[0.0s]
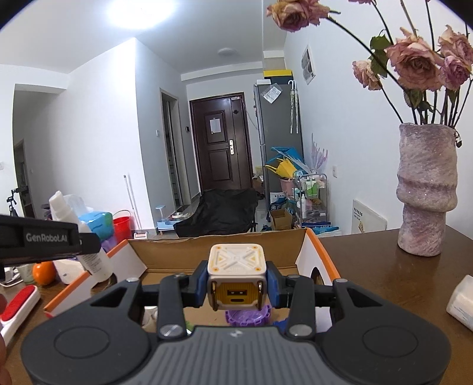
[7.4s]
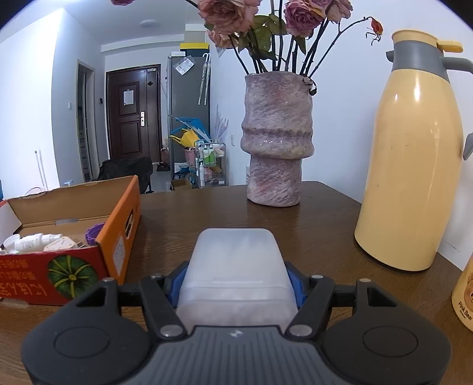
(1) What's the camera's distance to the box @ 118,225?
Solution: 0.2 m
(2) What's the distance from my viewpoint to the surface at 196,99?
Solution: 2.6 m
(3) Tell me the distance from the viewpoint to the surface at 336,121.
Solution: 0.6 m
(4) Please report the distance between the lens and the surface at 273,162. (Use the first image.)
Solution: 2.7 m
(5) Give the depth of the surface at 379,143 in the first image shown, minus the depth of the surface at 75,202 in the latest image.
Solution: 0.5 m
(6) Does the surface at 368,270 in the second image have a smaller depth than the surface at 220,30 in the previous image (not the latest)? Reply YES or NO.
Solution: YES
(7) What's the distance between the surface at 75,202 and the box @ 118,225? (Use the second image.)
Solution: 0.2 m
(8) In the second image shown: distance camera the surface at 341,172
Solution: 0.6 m
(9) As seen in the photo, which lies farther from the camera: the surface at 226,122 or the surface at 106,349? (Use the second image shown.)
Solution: The surface at 226,122
